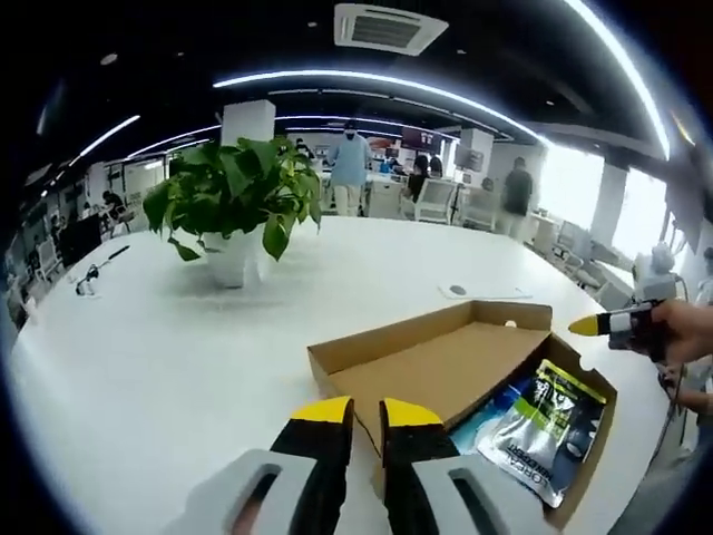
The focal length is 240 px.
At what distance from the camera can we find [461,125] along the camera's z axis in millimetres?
4418

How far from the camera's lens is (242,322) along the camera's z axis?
0.348m

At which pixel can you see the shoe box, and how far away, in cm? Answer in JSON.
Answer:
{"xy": [446, 362], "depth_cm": 25.8}

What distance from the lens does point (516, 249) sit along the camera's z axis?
0.903 meters

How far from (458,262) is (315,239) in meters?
0.434

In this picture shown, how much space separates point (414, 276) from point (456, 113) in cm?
532.0

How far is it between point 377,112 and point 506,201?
13.495 feet

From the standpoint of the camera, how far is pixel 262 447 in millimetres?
187

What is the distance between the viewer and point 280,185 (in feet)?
1.198

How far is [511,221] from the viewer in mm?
2830

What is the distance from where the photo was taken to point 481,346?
0.921 feet

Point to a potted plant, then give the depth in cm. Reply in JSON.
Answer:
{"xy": [234, 206], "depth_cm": 30.6}

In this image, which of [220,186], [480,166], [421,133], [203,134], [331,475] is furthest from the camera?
[203,134]

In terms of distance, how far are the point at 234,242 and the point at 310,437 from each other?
39.0 cm

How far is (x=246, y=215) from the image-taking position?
33.0 centimetres

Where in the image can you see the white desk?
[167,346]

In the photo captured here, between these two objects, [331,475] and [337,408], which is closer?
[331,475]

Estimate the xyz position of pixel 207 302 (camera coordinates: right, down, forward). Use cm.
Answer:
(-30.6, 2.3, 37.6)

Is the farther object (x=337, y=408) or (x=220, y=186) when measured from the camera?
(x=220, y=186)

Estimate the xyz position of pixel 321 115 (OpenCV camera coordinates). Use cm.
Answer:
(-115.1, -441.9, 464.4)

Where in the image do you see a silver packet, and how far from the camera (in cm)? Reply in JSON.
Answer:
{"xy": [546, 429], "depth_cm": 15.6}
